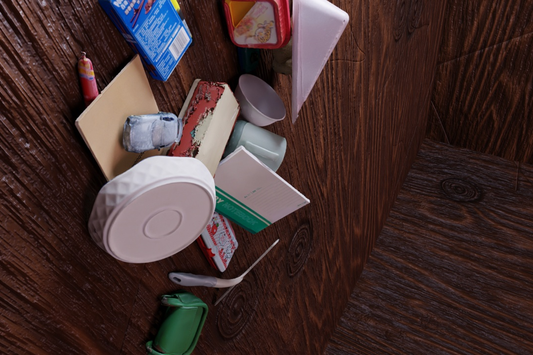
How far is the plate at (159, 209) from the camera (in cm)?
69.8
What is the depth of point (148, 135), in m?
0.659
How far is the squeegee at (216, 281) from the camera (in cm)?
98.0
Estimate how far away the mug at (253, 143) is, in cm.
86.0
